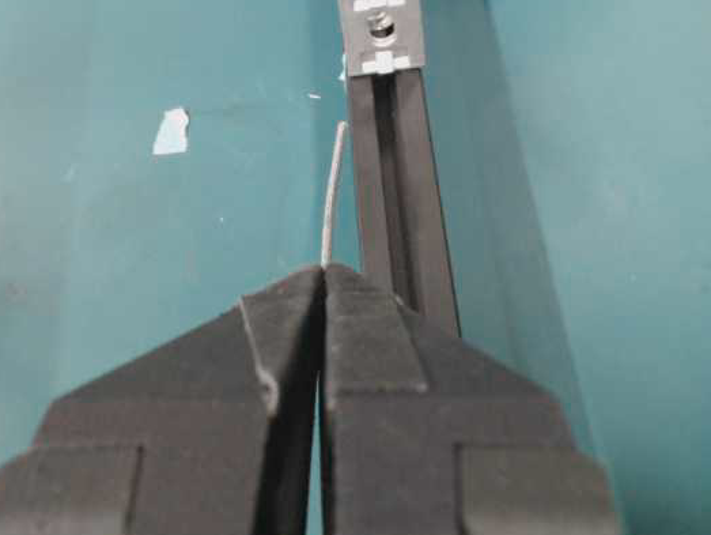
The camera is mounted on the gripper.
Locate the rail with one point.
(394, 196)
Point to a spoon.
no spoon in view
Give an estimate of the distance between the spot at (643, 90) and the spot at (379, 237).
around 114 mm
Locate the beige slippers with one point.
beige slippers not found
Does this frame include the metal fitting? Yes or no?
yes
